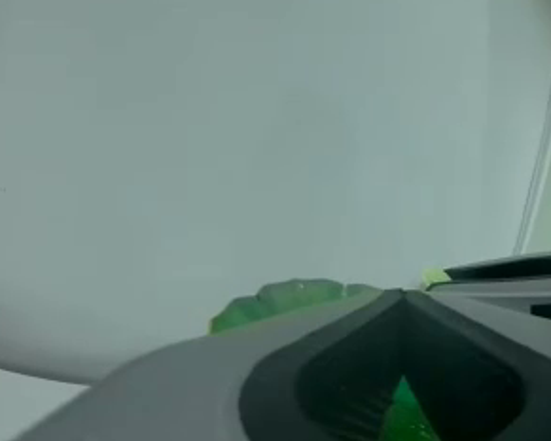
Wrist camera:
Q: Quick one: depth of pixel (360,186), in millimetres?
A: approximately 610 millimetres
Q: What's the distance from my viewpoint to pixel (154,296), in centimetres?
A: approximately 52.9 centimetres
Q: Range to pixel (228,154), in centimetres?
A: approximately 48.8 centimetres
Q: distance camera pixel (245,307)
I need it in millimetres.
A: approximately 216 millimetres
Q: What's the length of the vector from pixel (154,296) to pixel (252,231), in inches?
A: approximately 8.0 inches
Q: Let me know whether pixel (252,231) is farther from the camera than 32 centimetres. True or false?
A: true
